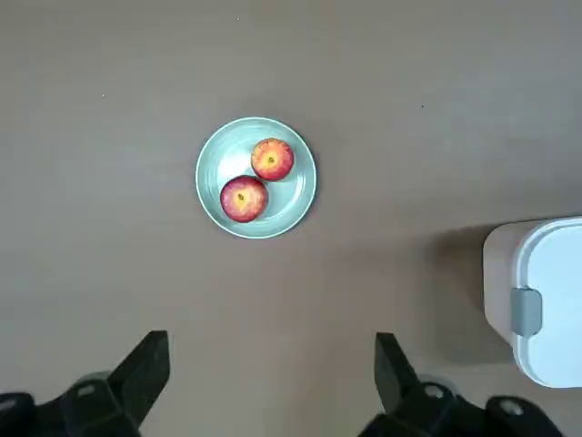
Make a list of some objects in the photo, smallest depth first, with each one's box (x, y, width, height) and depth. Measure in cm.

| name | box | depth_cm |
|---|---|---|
| white plastic container | [484, 218, 98, 170] | 47.4 |
| red apple | [251, 138, 44, 43] | 53.7 |
| red apple | [220, 176, 48, 46] | 54.5 |
| light green plate | [196, 117, 120, 122] | 59.7 |

